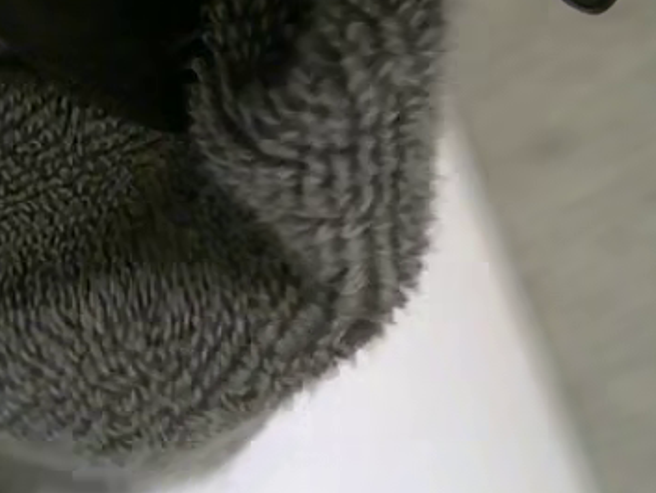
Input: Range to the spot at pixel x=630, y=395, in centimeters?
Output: 59.3cm
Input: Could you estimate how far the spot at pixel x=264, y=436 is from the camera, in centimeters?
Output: 28.4cm
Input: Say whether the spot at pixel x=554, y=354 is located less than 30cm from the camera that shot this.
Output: no
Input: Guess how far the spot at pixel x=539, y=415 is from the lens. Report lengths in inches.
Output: 22.2in
